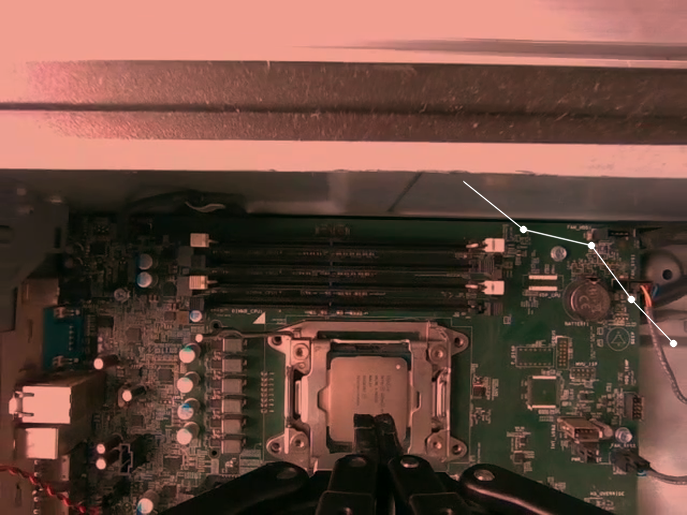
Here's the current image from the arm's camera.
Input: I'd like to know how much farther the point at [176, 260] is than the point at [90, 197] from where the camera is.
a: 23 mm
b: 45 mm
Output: b
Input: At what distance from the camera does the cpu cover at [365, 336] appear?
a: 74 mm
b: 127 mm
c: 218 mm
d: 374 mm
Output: c
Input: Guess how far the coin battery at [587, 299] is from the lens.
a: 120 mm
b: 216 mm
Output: b
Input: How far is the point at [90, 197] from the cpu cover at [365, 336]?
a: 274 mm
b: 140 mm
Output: b
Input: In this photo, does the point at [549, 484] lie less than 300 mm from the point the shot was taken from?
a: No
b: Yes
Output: b
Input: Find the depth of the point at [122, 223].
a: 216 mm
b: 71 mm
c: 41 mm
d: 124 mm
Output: a
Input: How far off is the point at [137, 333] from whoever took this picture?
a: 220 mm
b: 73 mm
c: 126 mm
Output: a
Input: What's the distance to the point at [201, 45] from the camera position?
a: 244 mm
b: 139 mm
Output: a
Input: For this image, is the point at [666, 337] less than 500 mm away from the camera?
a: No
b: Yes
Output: b
